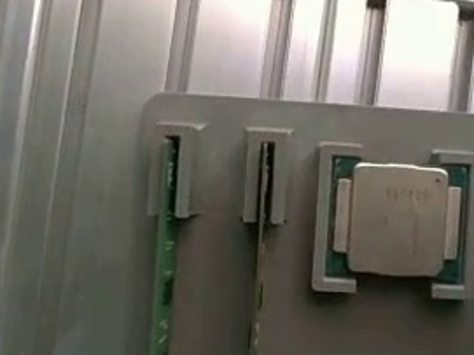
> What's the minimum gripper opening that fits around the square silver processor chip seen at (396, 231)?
About 3.7 cm, judging by the image.
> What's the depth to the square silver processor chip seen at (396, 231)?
That's 27.0 cm.
